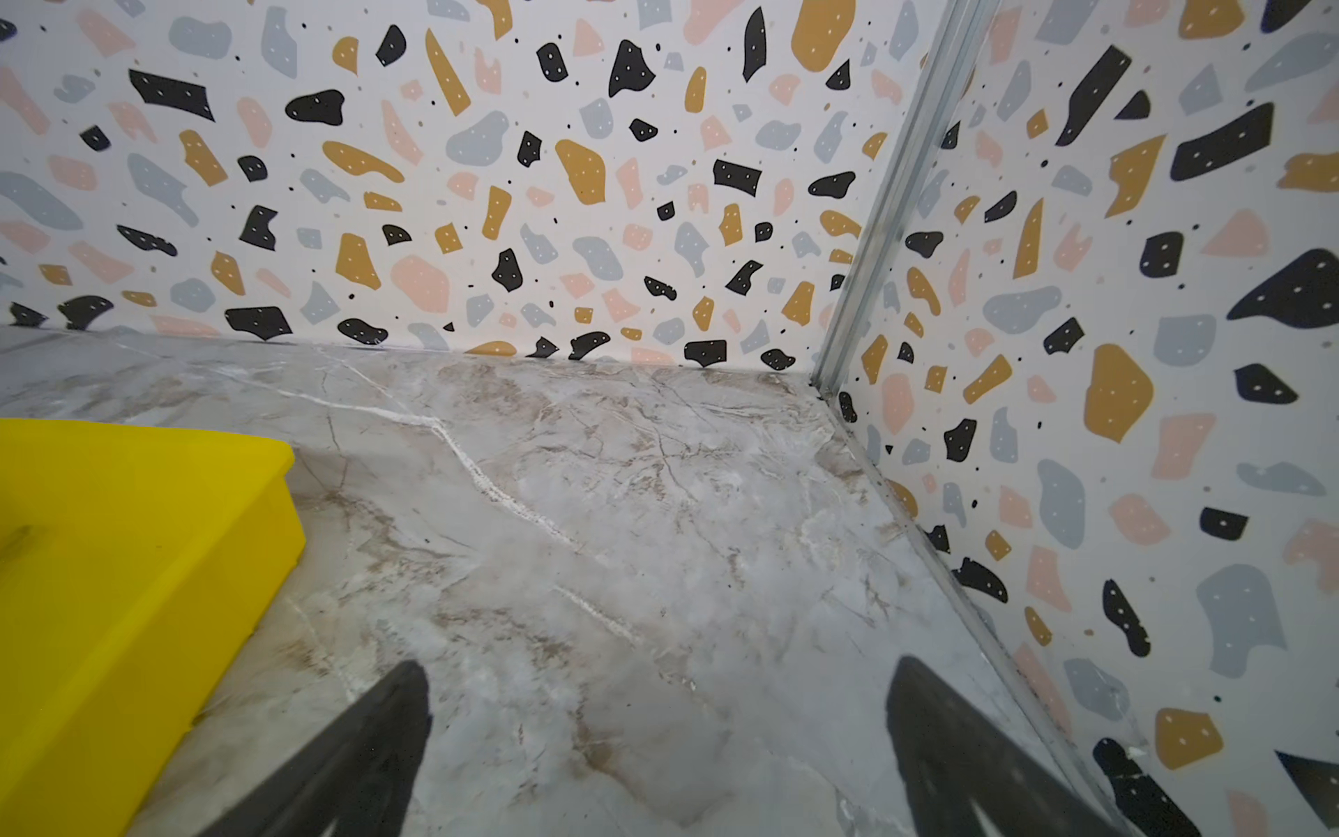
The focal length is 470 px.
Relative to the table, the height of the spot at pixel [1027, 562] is two centimetres.
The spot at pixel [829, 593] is zero centimetres above the table.
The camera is twenty-eight centimetres above the table.
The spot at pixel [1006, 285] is eighteen centimetres above the table.
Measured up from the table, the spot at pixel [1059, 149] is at twenty-seven centimetres.
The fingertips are nineteen centimetres off the table.
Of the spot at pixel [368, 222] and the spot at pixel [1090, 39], the spot at pixel [1090, 39] is higher.
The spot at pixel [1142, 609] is six centimetres above the table.
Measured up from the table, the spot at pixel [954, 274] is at sixteen centimetres.
